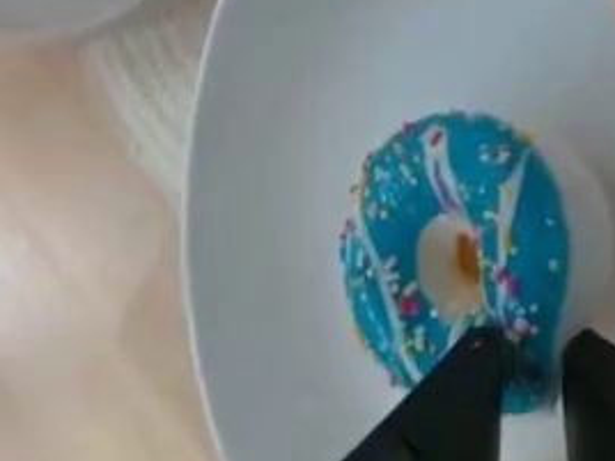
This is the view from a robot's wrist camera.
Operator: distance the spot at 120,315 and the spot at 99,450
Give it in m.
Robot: Approx. 0.039 m.
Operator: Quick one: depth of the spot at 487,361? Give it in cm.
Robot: Approx. 8.6 cm.
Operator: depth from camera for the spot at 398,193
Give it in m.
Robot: Approx. 0.116 m.
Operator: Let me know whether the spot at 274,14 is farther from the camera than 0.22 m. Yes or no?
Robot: No.
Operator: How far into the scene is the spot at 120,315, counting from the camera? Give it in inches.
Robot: Approx. 7.9 in.
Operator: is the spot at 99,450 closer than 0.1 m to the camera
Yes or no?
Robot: No.
